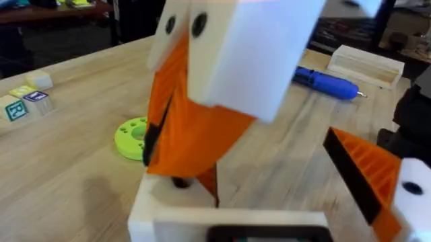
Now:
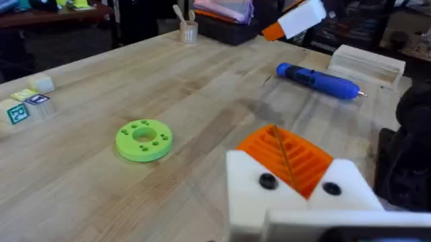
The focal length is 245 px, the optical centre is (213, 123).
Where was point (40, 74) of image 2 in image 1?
[39, 71]
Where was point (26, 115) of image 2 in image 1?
[24, 112]
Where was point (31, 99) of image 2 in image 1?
[29, 95]
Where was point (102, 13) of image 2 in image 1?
[101, 11]
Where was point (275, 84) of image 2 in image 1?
hidden
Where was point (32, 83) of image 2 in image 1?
[31, 79]
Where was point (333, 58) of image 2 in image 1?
[333, 58]
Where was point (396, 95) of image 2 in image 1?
[395, 96]
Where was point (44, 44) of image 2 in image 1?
[42, 40]
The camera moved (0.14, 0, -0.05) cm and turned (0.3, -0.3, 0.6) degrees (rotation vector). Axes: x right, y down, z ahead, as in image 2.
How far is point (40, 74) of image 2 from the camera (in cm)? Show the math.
Same point in image 1: (39, 71)
Lens distortion: small
Without the rotation = (39, 71) rotated by (-0.3, 0.3, -0.6) degrees = (41, 74)
Shift in x = 41 − 40 = 1 px, too small to triangulate
Depth ≈ 49.7 cm
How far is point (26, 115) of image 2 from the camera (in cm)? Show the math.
Same point in image 1: (24, 112)
Lens distortion: small
Without the rotation = (24, 112) rotated by (-0.3, 0.3, -0.6) degrees = (26, 115)
Shift in x = 26 − 26 = 0 px, too small to triangulate
Depth ≈ 42.1 cm
